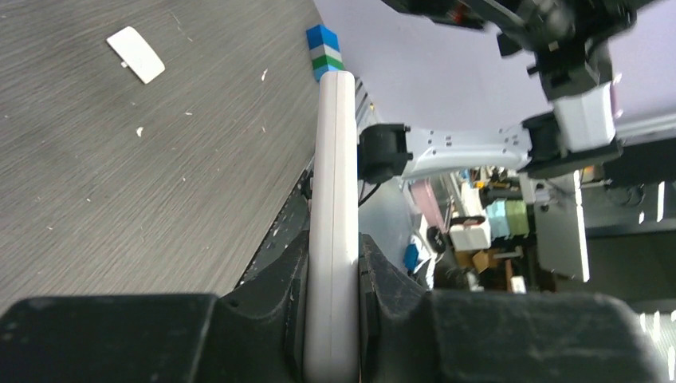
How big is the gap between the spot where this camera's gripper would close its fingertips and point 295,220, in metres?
0.375

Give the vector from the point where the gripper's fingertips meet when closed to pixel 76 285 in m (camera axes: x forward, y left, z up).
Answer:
(0.117, 0.201, -0.054)

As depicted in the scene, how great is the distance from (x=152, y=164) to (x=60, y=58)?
11.1 centimetres

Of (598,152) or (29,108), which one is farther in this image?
(598,152)

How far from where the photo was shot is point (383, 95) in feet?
2.755

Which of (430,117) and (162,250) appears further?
(430,117)

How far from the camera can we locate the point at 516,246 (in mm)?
4439

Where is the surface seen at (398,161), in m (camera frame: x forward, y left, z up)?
(0.524, -0.093, 0.047)

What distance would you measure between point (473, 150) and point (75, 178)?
0.489m

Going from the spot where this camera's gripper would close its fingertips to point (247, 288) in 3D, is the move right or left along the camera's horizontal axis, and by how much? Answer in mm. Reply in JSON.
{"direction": "left", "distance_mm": 19}

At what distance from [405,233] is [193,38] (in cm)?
66.5

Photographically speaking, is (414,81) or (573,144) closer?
(573,144)

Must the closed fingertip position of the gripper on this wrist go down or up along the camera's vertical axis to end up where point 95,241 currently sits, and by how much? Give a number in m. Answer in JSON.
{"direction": "down", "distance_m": 0.022}

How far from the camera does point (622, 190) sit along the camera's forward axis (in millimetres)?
860

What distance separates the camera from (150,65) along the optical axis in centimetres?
35.0

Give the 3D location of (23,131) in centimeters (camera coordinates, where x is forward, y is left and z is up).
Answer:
(25.5, 23.6, 4.6)

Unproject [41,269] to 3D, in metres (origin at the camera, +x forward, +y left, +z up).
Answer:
(0.250, 0.218, -0.056)

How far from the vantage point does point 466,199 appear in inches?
57.91

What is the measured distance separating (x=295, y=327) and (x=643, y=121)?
0.959m

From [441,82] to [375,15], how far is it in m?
0.205

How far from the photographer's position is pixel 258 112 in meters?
0.490

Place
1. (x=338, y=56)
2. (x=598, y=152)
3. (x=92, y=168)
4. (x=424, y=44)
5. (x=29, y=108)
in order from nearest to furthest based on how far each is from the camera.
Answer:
(x=29, y=108) → (x=92, y=168) → (x=598, y=152) → (x=338, y=56) → (x=424, y=44)

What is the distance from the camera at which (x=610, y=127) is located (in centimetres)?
43.2

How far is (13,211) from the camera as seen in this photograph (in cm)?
24.3

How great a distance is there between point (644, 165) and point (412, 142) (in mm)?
685

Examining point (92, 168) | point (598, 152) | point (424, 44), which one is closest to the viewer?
point (92, 168)

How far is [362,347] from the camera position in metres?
0.096
